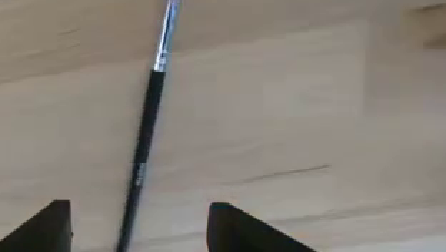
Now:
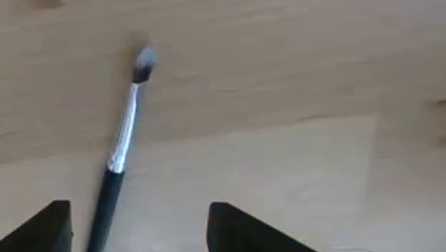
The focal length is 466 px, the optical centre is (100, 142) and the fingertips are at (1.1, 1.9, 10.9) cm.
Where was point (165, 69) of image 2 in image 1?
out of view
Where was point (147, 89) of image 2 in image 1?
[182, 4]
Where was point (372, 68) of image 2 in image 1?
out of view
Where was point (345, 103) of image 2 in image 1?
[339, 13]
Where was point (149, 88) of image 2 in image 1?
[184, 3]
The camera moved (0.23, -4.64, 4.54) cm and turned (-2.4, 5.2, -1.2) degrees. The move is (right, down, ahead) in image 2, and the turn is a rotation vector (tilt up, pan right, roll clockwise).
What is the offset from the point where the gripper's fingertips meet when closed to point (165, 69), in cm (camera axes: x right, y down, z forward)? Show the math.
Match in image 1: out of view, so can't triangulate
Estimated depth ≈ 13.9 cm
Right of the camera = (x − centre x) × depth ÷ focal length = (165 − 100) × 13.9 ÷ 466 = 1.9 cm
Down from the camera = (y − centre y) × depth ÷ focal length = (69 − 142) × 13.9 ÷ 466 = -2.2 cm
From the fingertips = (right, down, depth) − fingertips = (1.9, -2.2, 13.9) − (1.1, 1.9, 10.9) = (0.8, -4.1, 3.0) cm
Between the fingers? no
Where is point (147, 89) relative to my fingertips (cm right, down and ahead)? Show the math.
Match in image 1: (182, 4)
Lens distortion: small
Without the rotation = (182, 4) rotated by (2.4, -5.2, 1.2) degrees = (143, -14)
Parallax in y = -14 − 89 = -103 px
Pixels from centre = -14 − 142 = -156 px
Depth = (focal length × move down − pixels from centre × move ahead) ÷ parallax = (466 × (-4.64) − (-156) × 4.54) ÷ (-103) = (-2162.24 − (-708.24)) ÷ (-103) = -1454 ÷ (-103) = 14.1 cm
Right of the camera = (x − centre x) × depth ÷ focal length = (147 − 100) × 14.1 ÷ 466 = 1.4 cm
Down from the camera = (y − centre y) × depth ÷ focal length = (89 − 142) × 14.1 ÷ 466 = -1.6 cm
From the fingertips = (right, down, depth) − fingertips = (1.4, -1.6, 14.1) − (1.1, 1.9, 10.9) = (0.3, -3.5, 3.2) cm
Between the fingers? no
